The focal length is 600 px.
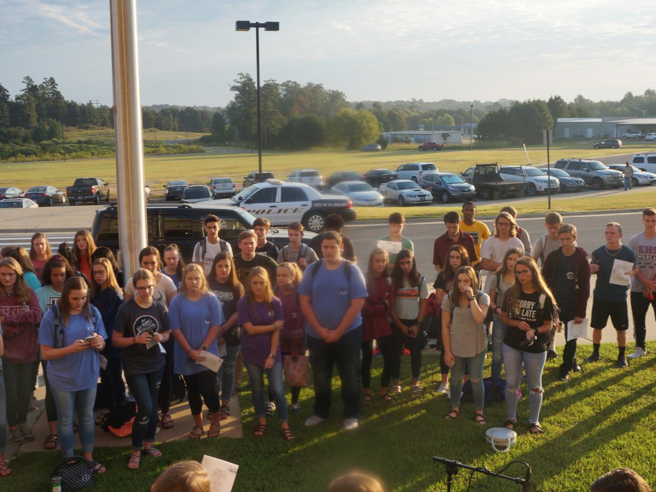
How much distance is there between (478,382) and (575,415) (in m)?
1.07

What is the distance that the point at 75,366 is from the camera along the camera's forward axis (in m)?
4.90

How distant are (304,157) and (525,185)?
32142 mm

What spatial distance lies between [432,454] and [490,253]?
292 centimetres

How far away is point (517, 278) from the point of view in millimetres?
5569

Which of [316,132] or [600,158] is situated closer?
[316,132]

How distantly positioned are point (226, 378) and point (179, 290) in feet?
3.39

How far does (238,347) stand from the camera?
6221mm

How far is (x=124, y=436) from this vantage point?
565cm

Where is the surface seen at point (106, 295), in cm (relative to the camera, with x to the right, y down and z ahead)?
(-215, 48, 578)

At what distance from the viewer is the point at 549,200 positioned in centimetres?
2692

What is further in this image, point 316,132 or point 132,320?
point 132,320

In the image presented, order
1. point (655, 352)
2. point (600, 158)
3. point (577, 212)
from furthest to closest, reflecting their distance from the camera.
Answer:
1. point (600, 158)
2. point (577, 212)
3. point (655, 352)

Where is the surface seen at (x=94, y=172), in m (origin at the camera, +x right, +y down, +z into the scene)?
(-26.80, -8.42, 68.16)

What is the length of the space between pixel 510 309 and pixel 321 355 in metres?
1.85

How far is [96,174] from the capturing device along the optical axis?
66662 mm

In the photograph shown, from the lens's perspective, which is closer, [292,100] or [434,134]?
[292,100]

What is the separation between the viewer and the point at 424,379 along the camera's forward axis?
6983mm

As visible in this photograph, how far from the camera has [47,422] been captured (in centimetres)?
600

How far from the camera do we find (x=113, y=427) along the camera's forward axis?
5641 mm

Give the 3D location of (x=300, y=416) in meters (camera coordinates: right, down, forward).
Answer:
(-0.28, 1.73, 6.03)

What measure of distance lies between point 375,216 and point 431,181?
24.8 metres

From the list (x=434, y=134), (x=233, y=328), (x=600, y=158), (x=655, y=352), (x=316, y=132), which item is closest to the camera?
(x=316, y=132)
